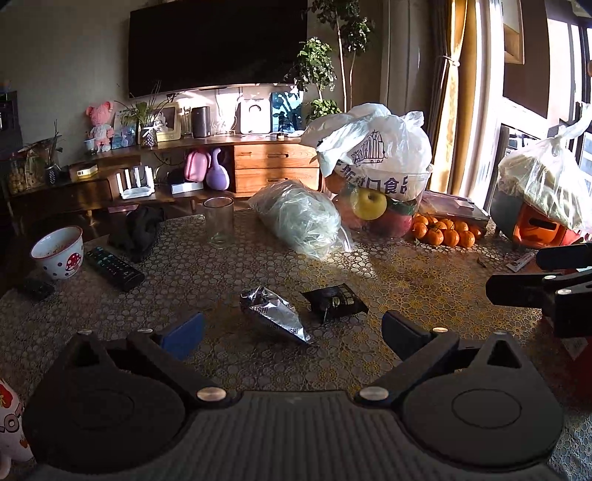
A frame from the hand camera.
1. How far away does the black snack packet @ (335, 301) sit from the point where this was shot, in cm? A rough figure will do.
About 32 cm.
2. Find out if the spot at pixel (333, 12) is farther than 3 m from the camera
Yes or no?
No.
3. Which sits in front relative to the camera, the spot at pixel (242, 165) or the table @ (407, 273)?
The table @ (407, 273).
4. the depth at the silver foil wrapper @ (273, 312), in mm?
About 272 mm.
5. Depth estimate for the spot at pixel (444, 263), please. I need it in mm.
About 443 mm.
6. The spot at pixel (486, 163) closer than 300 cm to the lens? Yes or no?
Yes.
